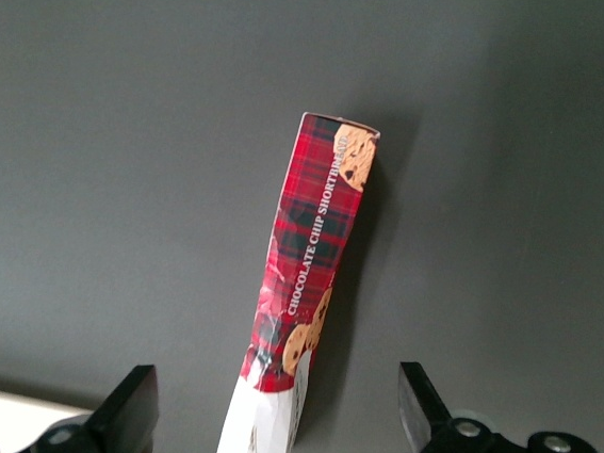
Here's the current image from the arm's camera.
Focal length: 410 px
Of the two, the tartan carton at (312, 259) and pixel (484, 323), which one is farther back?
Answer: pixel (484, 323)
Looking at this photo, what's the depth of pixel (360, 264)?
Answer: 28.7 cm
Let me know whether pixel (322, 13) is farther from the camera than 40 cm.
Answer: no
From where the camera stands, is pixel (242, 406) or pixel (103, 74) closer?
Answer: pixel (242, 406)
Along the viewing direction, how far away is pixel (496, 108)?
Answer: 27.1 cm
How far is pixel (69, 61) from me, looking through this camera?
Answer: 28.8 cm
Find the distance between pixel (322, 13) and the tartan carton at (312, 259).
Answer: 17.1 cm
Can you estimate how far pixel (496, 108) is from pixel (242, 406)?
Answer: 24.4 cm
